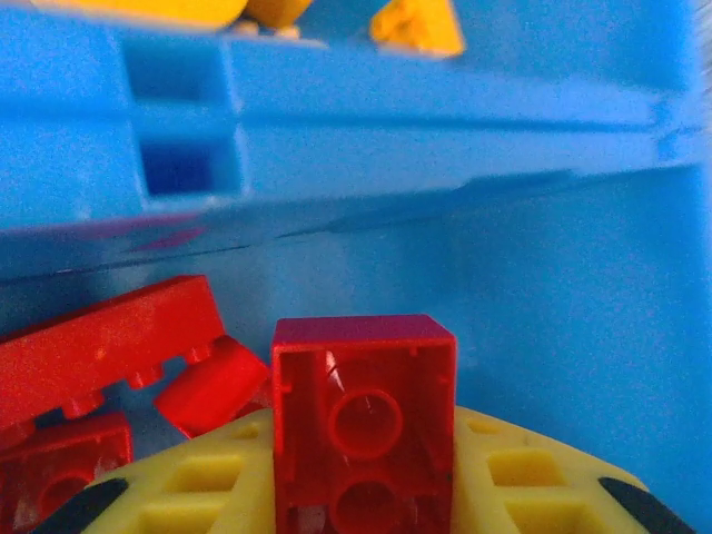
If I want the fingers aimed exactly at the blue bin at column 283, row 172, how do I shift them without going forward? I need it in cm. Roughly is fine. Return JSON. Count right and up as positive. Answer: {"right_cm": -1, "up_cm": 6}
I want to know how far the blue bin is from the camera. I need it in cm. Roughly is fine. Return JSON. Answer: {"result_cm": 6}
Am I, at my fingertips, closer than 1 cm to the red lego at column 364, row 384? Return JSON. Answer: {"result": false}
